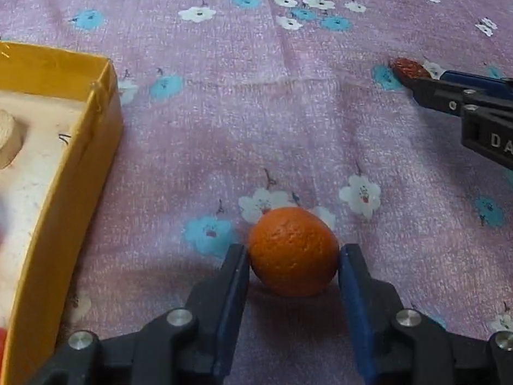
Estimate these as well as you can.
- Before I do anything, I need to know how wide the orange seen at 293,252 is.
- Looks like 32 mm.
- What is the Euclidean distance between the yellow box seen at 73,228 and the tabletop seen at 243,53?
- ~147 mm
